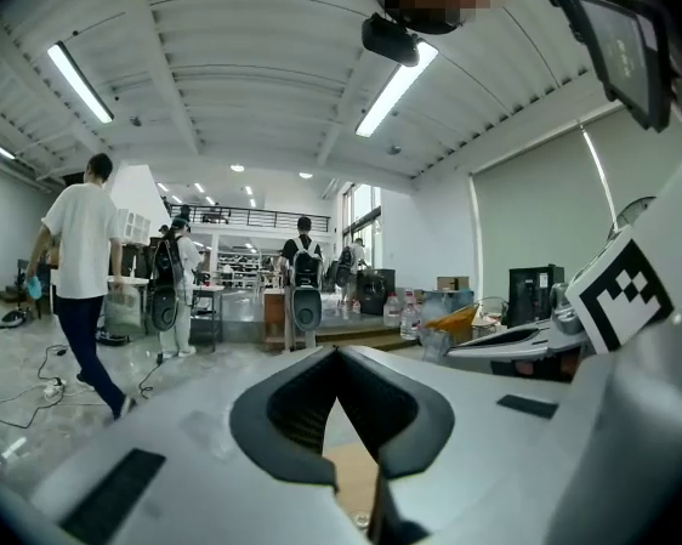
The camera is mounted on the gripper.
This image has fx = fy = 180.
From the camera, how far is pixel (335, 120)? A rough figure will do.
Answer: It's roughly 1.6 metres from the lens.
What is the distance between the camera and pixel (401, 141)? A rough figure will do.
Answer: Close to 2.0 metres.
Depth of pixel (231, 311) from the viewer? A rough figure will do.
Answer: Looks like 2.6 metres.
